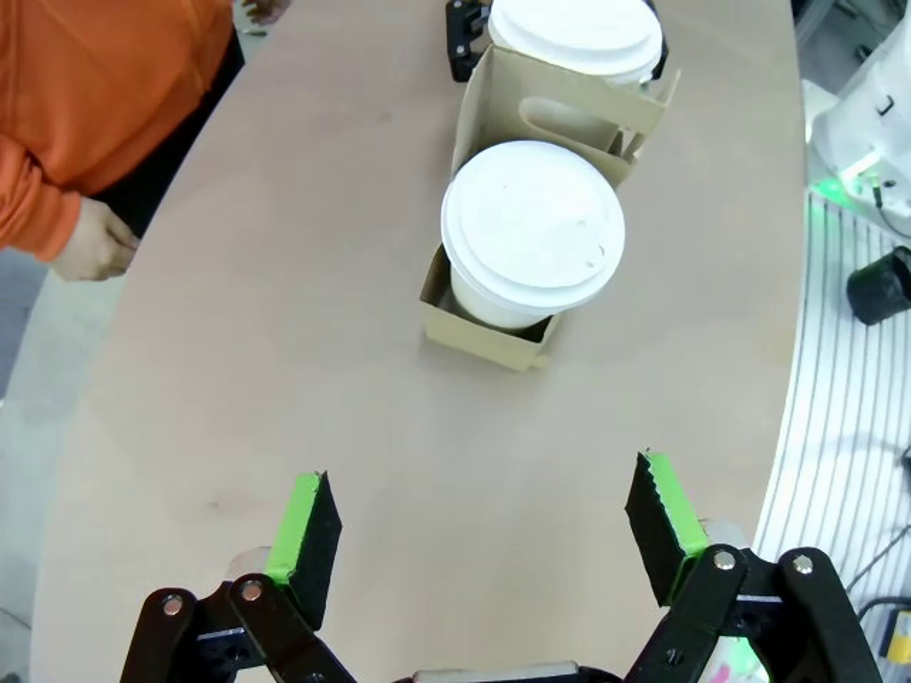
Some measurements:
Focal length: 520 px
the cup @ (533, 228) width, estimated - 9 cm
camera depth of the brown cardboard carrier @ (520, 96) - 24 cm
